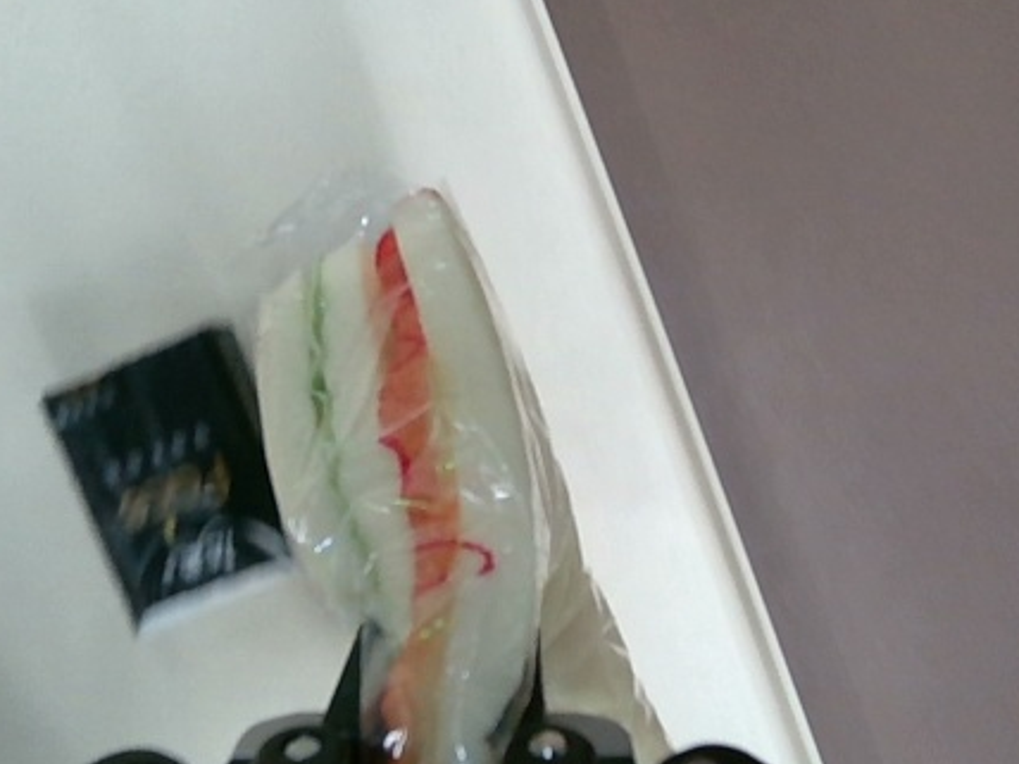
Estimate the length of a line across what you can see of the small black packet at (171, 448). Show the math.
Real size ≈ 6.9 cm
Opposite edges: (133, 359), (229, 585)
Size in the image = √((229 − 133)² + (585 − 359)²) = 246 px
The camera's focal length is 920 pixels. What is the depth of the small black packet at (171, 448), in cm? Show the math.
Depth = focal length × real size ÷ size in the image = 920 × 6.9 ÷ 246 = 25.8 cm
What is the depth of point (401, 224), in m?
0.151
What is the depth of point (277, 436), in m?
0.153
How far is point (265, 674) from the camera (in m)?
0.281
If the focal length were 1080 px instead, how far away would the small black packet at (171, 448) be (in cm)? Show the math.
Depth = focal length × real size ÷ size in the image = 1080 × 6.9 ÷ 246 = 30.3 cm
